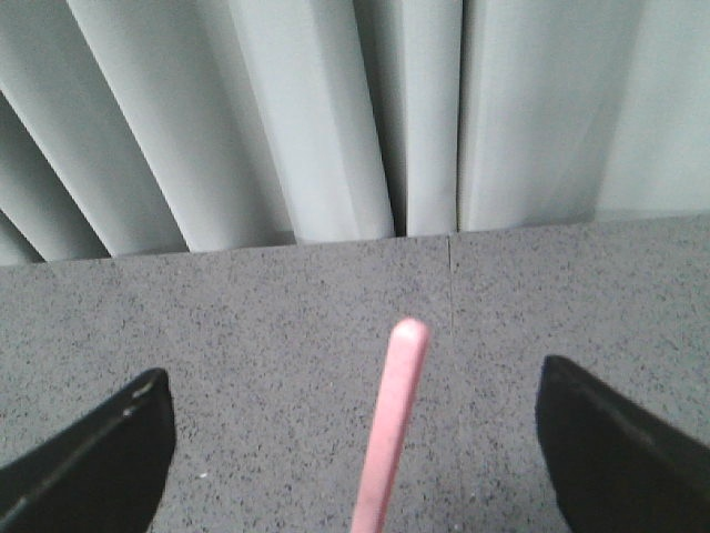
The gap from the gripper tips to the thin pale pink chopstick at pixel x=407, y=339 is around 0.017 m.
